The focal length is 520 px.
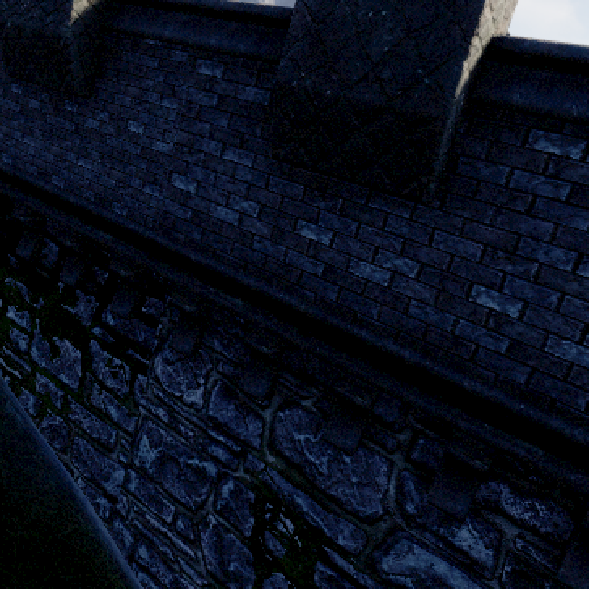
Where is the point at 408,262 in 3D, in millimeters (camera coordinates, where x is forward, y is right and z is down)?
(4447, 891, -293)

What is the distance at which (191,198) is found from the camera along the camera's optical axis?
5212mm

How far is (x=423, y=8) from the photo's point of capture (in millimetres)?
3475

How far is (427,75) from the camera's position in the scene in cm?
356

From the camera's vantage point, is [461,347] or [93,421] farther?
[93,421]

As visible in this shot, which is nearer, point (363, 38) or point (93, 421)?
point (363, 38)

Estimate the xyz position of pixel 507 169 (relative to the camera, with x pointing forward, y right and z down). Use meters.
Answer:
(4.00, 1.52, -0.95)

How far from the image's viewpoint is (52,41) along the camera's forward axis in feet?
16.4

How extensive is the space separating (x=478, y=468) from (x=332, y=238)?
2139mm

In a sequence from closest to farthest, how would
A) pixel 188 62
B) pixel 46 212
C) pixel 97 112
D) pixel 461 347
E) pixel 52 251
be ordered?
pixel 461 347, pixel 188 62, pixel 97 112, pixel 46 212, pixel 52 251

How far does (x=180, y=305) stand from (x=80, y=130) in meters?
2.45

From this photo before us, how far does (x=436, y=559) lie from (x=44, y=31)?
6572mm

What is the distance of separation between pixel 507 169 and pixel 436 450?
262cm

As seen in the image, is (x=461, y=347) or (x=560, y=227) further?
(x=461, y=347)

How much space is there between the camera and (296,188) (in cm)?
471

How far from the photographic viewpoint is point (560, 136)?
3819 mm

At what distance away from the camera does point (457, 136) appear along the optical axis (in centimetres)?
408

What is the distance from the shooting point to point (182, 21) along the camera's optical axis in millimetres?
4846

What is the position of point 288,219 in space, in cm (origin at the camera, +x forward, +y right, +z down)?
(480, -7, -72)

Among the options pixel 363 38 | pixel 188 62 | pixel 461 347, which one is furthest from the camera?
pixel 188 62

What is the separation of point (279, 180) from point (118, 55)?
246cm

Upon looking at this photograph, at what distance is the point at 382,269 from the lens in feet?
14.9

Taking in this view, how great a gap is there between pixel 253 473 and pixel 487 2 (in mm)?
5105
